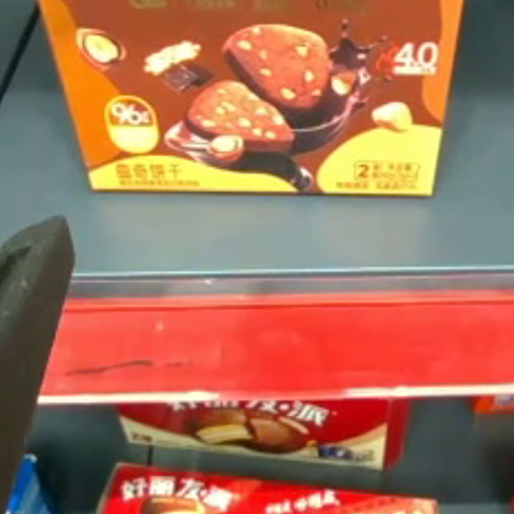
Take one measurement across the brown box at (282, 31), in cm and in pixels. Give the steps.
Real span ≈ 13.0 cm
Opposite edges: (50, 31), (457, 31)
Apparent span = 457 − 50 = 407 px
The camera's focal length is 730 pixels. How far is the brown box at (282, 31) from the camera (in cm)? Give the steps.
Distance = focal length × real span ÷ apparent span = 730 × 13.0 ÷ 407 = 23.3 cm
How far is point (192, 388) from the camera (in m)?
0.267
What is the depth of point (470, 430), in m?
0.648
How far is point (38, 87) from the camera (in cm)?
34.0
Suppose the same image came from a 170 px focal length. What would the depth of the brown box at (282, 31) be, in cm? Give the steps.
Distance = focal length × real span ÷ apparent span = 170 × 13.0 ÷ 407 = 5.4 cm
